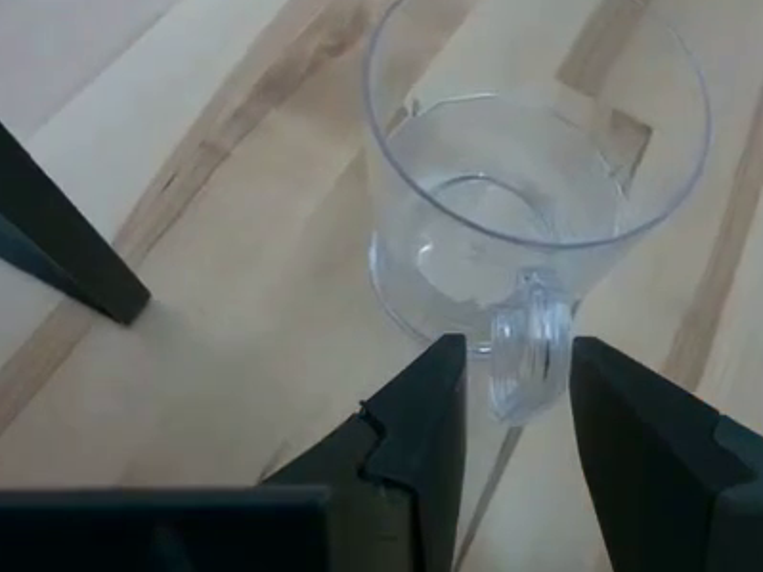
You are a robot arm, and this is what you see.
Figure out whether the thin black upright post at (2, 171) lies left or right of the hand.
Going by the photo, left.

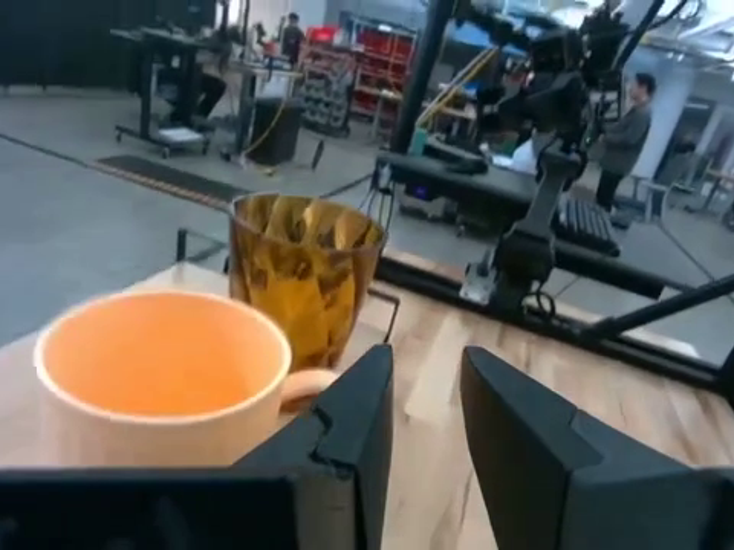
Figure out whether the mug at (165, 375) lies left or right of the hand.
Going by the photo, left.

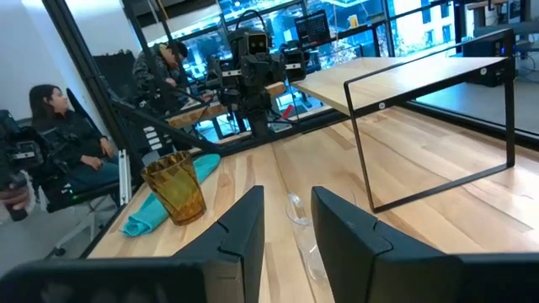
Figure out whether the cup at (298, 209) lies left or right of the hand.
Going by the photo, right.

